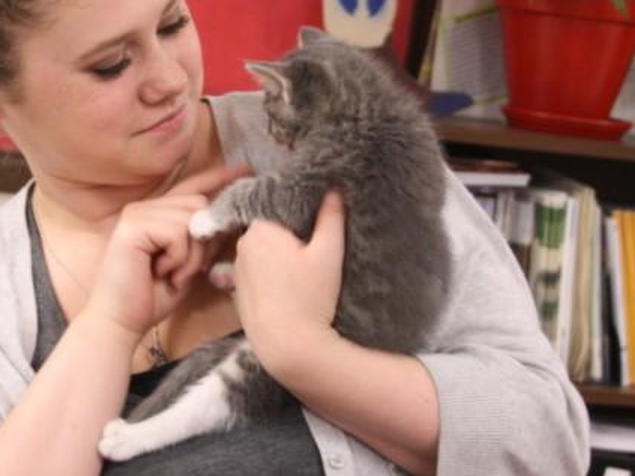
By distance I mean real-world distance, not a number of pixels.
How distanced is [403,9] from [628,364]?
0.83 metres

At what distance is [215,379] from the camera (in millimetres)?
1251

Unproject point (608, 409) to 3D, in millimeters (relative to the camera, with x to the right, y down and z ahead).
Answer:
(591, 350, 2545)

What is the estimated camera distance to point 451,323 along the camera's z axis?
4.31 feet

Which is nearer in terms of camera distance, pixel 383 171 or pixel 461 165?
pixel 383 171

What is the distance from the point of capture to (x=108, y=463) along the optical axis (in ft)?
3.94

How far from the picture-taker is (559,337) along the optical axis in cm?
232

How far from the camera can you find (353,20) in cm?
236

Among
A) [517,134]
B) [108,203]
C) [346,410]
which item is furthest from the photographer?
[517,134]

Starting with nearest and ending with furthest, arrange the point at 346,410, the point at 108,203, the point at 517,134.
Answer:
the point at 346,410 < the point at 108,203 < the point at 517,134

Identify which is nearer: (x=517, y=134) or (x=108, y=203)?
(x=108, y=203)

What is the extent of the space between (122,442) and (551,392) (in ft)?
1.44

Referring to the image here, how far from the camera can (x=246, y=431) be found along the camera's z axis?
123 centimetres

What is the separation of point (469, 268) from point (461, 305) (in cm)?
4

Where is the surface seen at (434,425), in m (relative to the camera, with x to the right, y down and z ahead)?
(0.11, 0.18, 1.18)

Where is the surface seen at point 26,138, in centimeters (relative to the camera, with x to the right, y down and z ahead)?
(-32, -11, 132)

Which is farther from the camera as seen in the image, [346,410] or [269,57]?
[269,57]

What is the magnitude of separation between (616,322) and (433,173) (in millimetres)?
1158

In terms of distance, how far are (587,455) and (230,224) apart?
1.48ft

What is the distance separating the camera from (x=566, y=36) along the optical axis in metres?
2.29

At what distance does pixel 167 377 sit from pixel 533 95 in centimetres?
126

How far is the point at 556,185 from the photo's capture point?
7.91 feet

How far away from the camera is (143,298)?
1.22m
